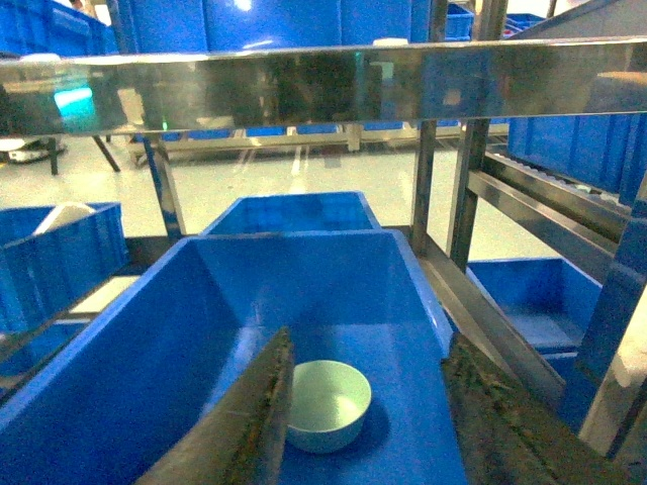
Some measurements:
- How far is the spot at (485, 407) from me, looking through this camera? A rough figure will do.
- about 8 centimetres
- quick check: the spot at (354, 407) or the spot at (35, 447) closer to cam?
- the spot at (35, 447)
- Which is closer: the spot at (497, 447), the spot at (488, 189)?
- the spot at (497, 447)
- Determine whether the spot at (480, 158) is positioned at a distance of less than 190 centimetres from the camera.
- yes
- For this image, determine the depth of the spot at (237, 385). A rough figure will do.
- about 8 centimetres
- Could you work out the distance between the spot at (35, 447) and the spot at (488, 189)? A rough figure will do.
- about 85 centimetres
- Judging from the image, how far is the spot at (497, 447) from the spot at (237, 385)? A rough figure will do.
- about 5 centimetres
